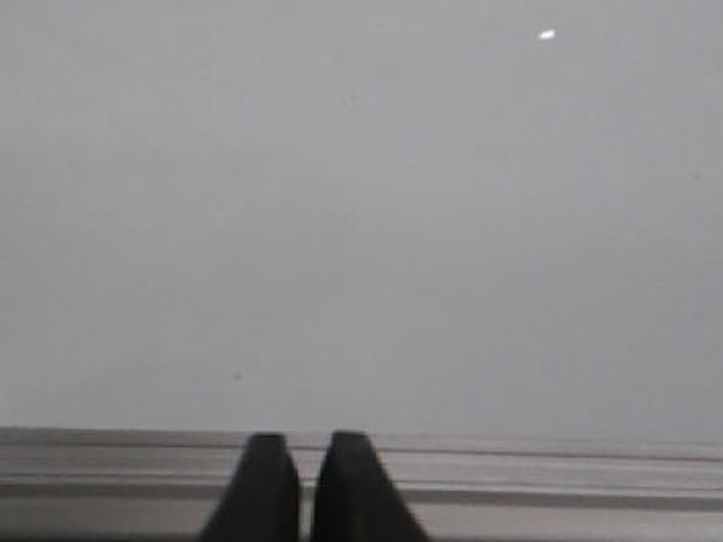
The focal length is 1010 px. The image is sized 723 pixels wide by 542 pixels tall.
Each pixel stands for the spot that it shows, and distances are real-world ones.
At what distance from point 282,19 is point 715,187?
8.5cm

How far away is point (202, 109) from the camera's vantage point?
0.18 meters

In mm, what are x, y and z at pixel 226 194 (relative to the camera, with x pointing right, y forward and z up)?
(-24, 183, 14)

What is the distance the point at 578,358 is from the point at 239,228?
6.5cm

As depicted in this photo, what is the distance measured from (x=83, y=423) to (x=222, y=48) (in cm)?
7.2

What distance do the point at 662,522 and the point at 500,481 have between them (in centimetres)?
2.7

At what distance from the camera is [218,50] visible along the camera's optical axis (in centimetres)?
18.4

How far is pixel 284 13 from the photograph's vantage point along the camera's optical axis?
0.608 feet

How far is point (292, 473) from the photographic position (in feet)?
0.34

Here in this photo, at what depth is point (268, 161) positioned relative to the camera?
0.602ft

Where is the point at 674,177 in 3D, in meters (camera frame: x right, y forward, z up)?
(0.057, 0.187, 0.017)

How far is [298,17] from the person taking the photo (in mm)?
185

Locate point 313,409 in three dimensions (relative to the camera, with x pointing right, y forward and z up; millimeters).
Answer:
(-9, 181, -25)

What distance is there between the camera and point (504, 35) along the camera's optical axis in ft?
0.61

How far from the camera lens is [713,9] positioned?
0.623 ft

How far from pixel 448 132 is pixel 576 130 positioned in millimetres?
23

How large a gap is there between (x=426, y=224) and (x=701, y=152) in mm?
52

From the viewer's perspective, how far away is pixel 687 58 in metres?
0.19
